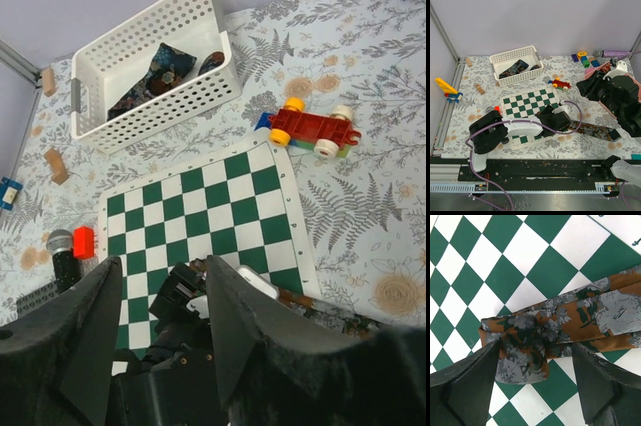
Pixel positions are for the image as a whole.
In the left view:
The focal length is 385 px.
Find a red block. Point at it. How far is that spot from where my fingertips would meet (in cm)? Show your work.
Where the fingertips would meet: at (163, 264), depth ≈ 14.9 cm
Red block: at (84, 242), depth ≈ 64.8 cm
Forward = object depth − fingertip depth = 64.8 − 14.9 = 49.9 cm
Right of the fingertips ≈ -13.5 cm
Down from the fingertips ≈ 2.4 cm
Total distance = √(forward² + right² + down²) = √(49.9² + (-13.5)² + 2.4²) = 51.7 cm
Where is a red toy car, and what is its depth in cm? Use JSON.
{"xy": [313, 129], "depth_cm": 49.5}
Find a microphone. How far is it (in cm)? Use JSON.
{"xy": [62, 253], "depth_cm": 64.5}
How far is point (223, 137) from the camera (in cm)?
60.1
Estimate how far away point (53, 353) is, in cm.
6.7
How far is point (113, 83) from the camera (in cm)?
77.6
